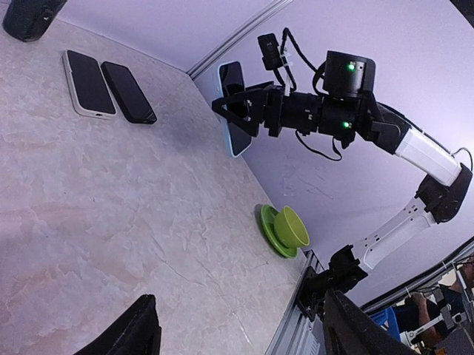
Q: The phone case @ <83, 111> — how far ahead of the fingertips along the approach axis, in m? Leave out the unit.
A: 0.263
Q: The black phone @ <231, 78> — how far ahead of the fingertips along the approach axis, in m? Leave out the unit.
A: 0.336
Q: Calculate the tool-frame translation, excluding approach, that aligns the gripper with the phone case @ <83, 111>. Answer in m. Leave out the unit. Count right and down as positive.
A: (-0.216, -0.033)
